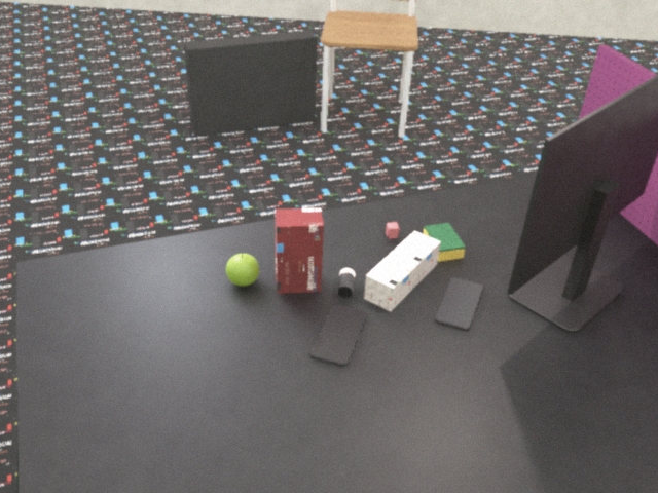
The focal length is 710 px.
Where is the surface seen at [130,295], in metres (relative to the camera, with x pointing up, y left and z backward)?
(-0.103, 0.419, -1.495)

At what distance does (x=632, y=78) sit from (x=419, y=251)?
671 millimetres

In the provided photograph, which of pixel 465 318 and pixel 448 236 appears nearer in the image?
pixel 465 318

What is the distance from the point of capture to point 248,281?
4.939 feet

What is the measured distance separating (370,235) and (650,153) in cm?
62.7

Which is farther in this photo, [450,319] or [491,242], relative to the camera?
[491,242]

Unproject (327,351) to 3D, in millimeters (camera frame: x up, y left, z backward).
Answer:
(-203, 3, -1375)

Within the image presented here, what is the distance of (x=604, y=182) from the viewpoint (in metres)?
1.394

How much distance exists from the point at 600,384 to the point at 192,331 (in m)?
0.787

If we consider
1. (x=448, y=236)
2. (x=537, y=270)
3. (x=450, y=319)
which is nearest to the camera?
(x=537, y=270)

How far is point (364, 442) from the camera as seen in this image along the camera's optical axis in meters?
1.219

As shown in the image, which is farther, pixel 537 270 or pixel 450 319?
pixel 450 319

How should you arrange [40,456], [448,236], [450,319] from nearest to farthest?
[40,456]
[450,319]
[448,236]

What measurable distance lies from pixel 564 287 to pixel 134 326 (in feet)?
2.933

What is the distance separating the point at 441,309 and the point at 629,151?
0.483 meters

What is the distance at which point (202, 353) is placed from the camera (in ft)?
4.490

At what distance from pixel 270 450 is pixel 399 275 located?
1.529ft

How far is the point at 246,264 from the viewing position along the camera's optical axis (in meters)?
1.496

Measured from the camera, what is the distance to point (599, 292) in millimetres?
1547

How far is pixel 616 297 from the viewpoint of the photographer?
1540mm

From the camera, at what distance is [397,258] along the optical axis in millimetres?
1525

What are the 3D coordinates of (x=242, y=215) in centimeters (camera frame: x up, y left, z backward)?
(12.7, 35.4, -290.1)

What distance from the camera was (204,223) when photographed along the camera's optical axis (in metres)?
2.846
